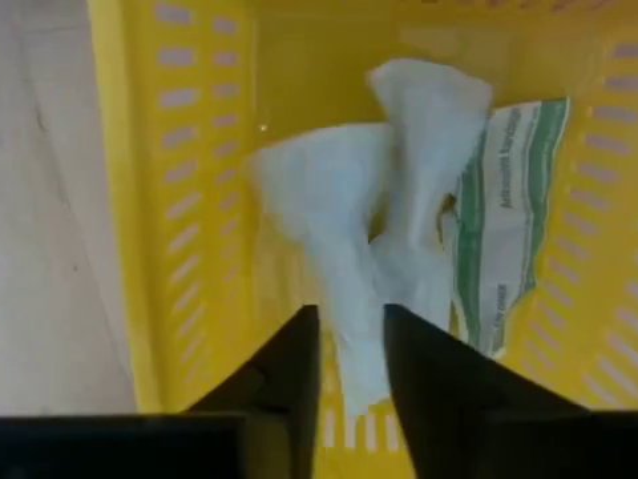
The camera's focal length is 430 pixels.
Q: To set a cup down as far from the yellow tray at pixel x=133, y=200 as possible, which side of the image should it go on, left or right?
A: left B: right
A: B: right
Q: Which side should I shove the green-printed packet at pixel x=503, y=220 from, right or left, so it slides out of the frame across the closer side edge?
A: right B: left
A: B: left
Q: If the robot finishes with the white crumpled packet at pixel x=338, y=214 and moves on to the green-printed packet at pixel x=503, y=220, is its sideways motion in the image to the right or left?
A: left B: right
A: B: right
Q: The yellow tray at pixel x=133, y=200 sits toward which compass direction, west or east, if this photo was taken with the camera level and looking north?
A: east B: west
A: B: west
